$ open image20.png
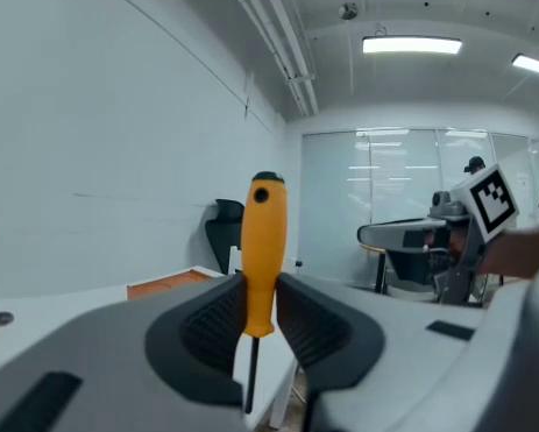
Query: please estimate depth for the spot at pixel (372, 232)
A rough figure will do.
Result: 0.2 meters.
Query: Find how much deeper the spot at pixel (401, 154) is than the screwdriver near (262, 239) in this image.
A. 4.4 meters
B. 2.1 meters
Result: B
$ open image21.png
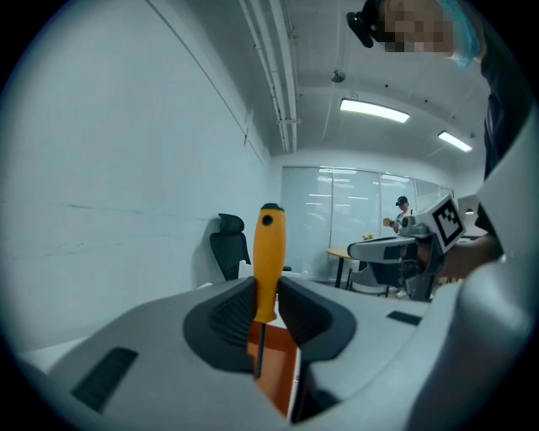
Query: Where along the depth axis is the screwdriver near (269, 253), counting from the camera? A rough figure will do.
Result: 0.1 meters.
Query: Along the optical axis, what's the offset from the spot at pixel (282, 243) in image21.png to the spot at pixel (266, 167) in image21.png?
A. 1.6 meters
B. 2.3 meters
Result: B
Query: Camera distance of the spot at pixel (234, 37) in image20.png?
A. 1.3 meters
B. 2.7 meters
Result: A
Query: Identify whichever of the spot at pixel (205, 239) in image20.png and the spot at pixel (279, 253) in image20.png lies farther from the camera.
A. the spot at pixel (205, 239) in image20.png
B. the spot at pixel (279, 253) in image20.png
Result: A
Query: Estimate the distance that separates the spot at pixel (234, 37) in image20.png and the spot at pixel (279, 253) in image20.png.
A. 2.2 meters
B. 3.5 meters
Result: A
